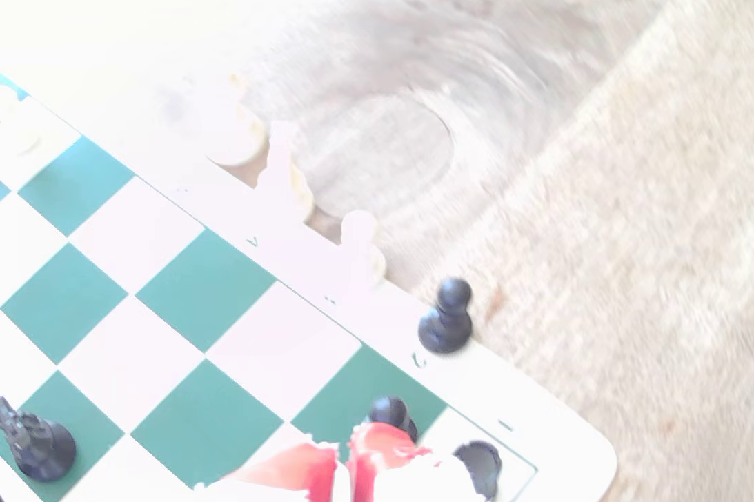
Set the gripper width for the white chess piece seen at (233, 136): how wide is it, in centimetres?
2.0
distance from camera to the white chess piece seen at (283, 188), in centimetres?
29.9
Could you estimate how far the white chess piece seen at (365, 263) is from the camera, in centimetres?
27.5
